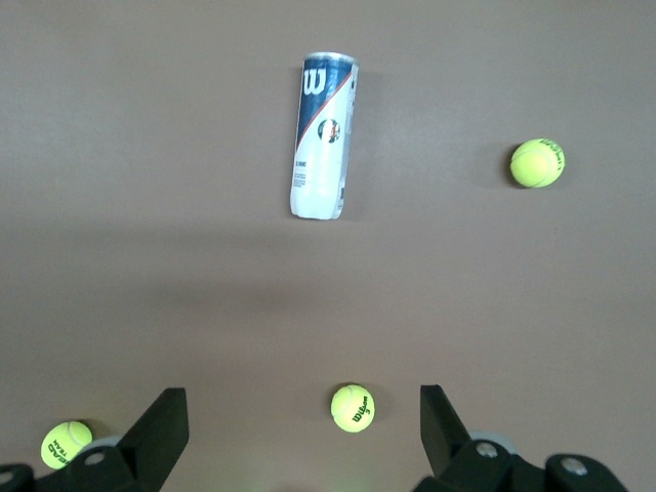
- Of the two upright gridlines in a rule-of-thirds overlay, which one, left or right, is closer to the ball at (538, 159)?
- right
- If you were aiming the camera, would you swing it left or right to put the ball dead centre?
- right
